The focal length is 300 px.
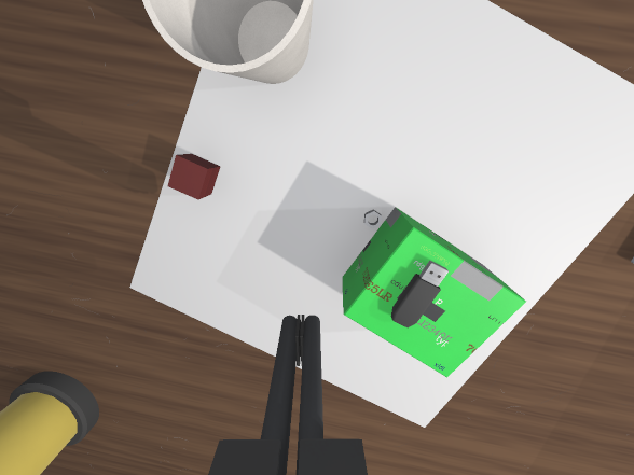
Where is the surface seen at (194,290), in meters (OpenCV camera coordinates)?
(-0.115, 0.050, 0.274)

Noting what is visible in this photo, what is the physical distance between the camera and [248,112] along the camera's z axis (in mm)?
223

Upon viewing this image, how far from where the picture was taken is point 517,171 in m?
0.225

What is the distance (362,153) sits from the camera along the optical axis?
0.745ft

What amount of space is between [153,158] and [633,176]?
365 mm

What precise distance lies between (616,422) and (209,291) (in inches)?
15.89

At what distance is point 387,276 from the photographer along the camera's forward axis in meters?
0.192

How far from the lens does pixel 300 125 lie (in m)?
0.224

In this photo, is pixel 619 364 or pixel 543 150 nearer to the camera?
pixel 543 150

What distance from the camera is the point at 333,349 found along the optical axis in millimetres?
285

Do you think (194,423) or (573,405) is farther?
(194,423)

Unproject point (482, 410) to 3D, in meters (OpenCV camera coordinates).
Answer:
(0.162, 0.170, 0.295)

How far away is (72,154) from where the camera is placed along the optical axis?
0.242 meters

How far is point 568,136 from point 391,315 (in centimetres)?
18.0

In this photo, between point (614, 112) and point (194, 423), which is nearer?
point (614, 112)

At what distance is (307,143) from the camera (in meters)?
0.227

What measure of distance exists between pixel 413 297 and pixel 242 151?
166 mm
